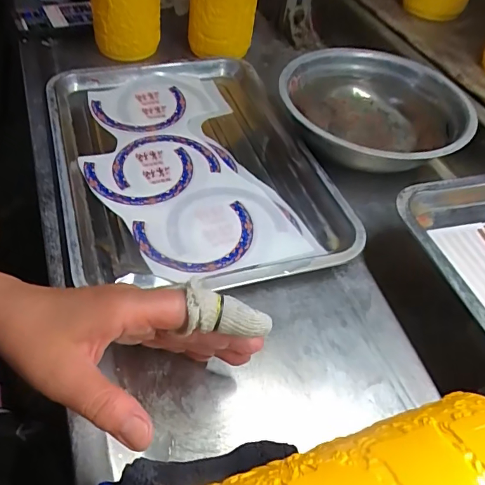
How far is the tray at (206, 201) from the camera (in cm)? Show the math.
Edges: (63, 226), (364, 226)
True size ≈ 31.9 cm
Size in pixels = 364 - 63 = 301 px
Focal length ≈ 440 px
Distance from the camera = focal length * true size / size in pixels = 440 * 31.9 / 301 = 46.6 cm
